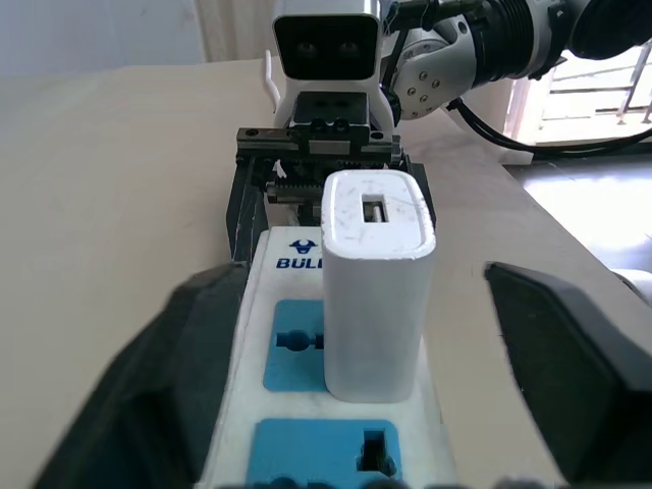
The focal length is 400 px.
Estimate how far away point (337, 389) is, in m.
0.10
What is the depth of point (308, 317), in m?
0.12
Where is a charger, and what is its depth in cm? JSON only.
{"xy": [375, 284], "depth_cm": 8.1}
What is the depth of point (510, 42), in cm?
25.9
